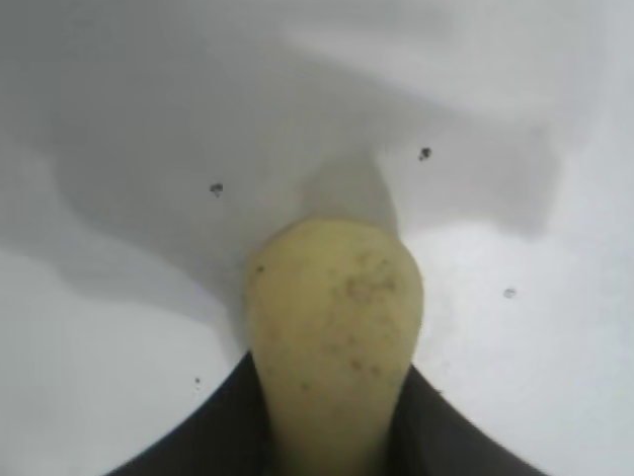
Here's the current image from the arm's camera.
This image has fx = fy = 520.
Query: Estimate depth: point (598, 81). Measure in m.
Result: 0.105
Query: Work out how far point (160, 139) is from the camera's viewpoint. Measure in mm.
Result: 111
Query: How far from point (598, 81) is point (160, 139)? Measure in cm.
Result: 9.1
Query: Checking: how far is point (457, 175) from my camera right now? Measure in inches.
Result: 4.5
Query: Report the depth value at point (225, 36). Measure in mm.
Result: 102
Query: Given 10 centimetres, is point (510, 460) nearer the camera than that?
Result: yes
